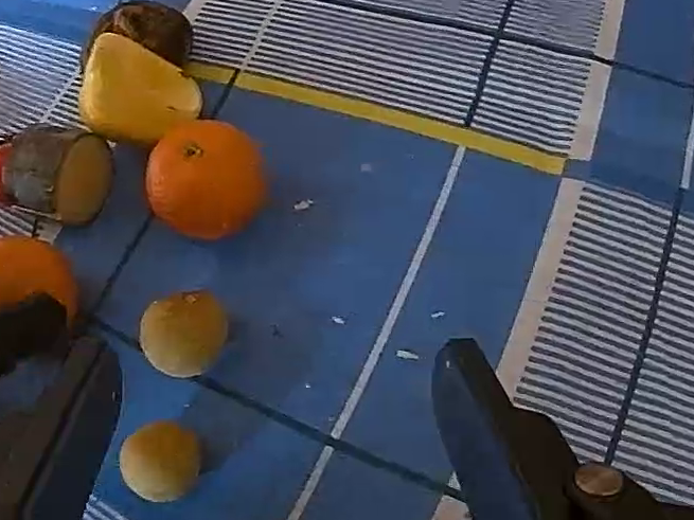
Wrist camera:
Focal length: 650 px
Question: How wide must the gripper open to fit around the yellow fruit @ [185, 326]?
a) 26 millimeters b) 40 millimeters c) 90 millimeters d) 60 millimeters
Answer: a

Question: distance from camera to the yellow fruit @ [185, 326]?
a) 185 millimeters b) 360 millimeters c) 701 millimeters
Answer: a

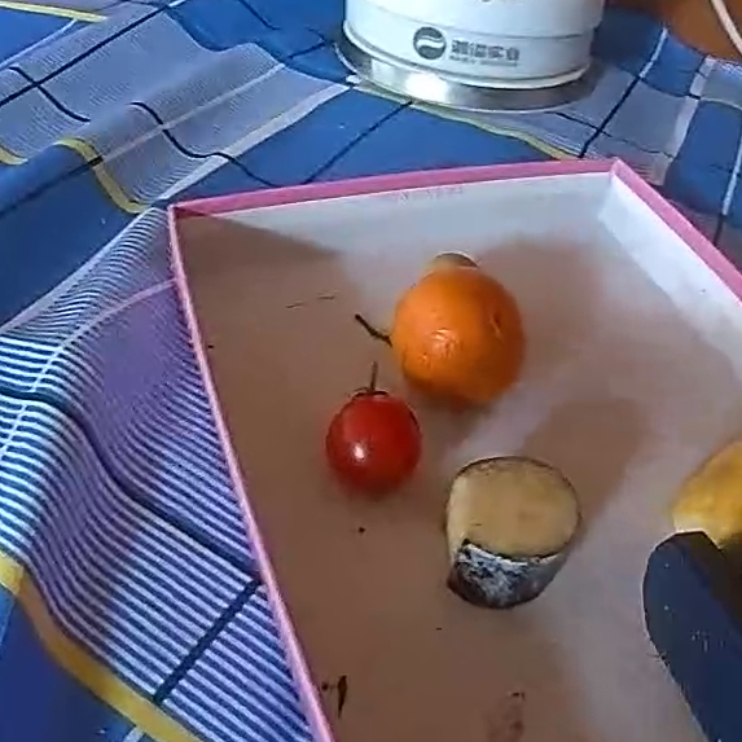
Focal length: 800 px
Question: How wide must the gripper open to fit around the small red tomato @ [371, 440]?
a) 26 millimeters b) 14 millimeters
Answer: a

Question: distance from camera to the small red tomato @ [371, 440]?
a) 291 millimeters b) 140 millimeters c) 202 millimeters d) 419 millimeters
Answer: c

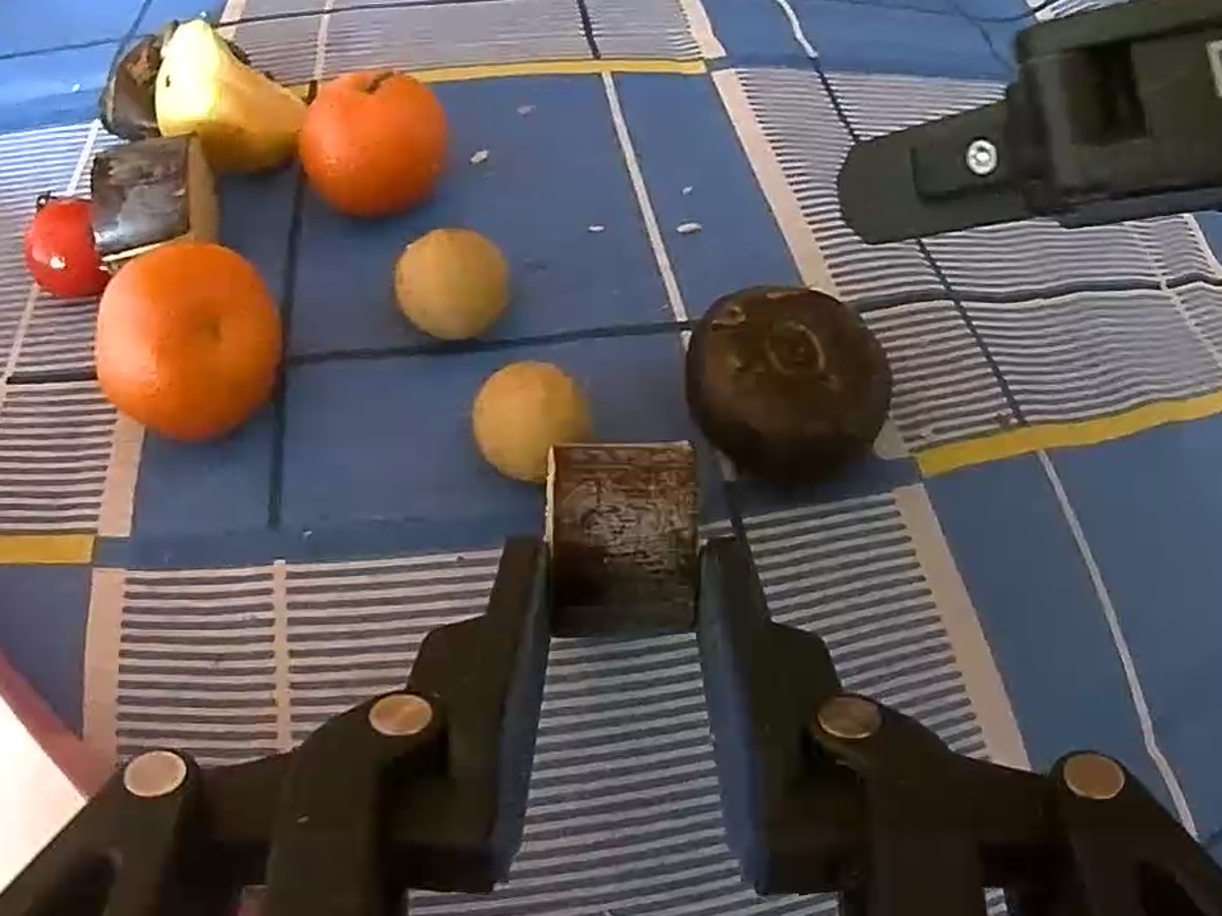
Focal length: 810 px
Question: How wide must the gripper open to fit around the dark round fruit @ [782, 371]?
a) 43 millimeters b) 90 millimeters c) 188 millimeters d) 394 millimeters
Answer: a

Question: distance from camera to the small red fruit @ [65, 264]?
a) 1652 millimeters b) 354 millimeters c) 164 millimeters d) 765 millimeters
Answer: c

